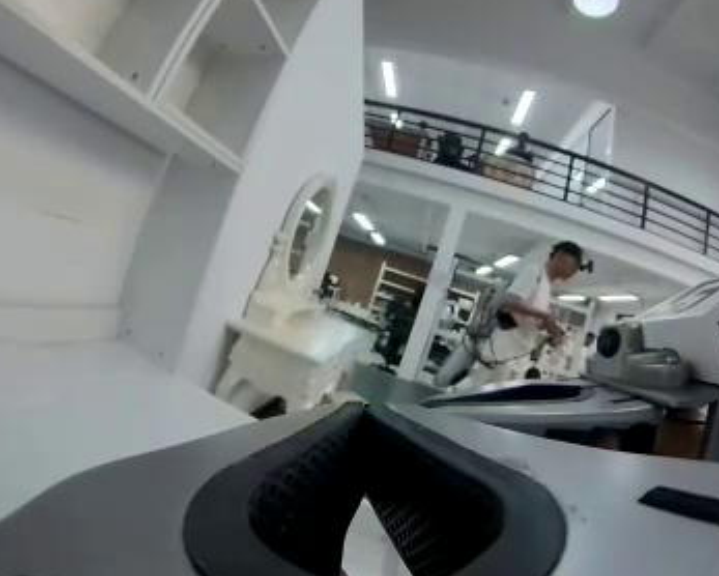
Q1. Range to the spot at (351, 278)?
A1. 549.8 centimetres

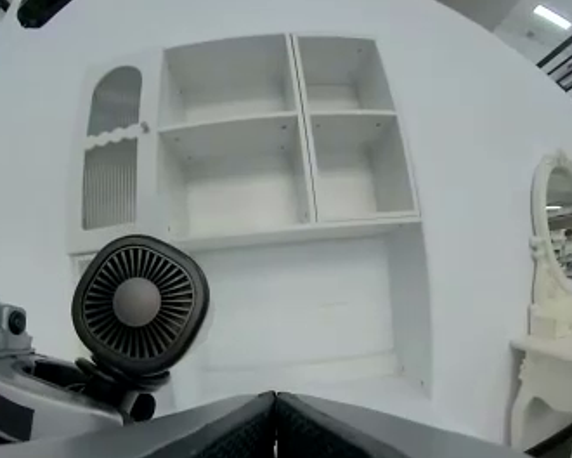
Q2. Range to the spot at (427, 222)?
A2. 68.0 centimetres

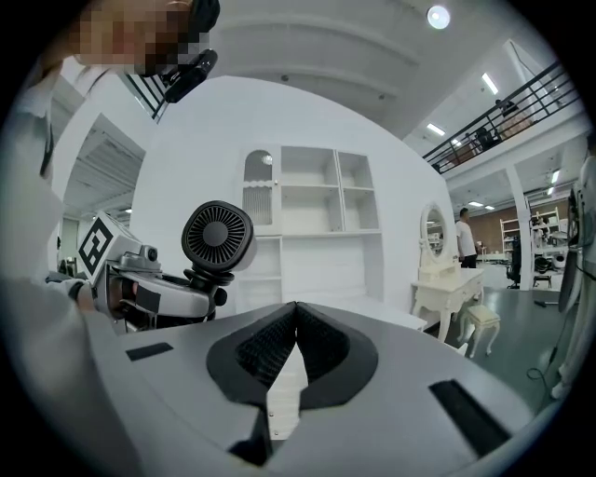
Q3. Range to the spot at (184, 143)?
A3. 94.5 centimetres

